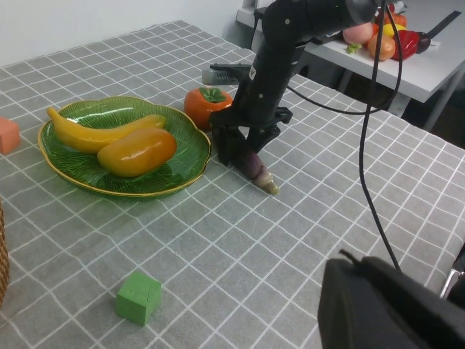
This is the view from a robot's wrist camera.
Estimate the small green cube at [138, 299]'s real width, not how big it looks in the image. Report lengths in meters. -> 0.045 meters
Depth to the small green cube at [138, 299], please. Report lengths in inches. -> 17.9 inches
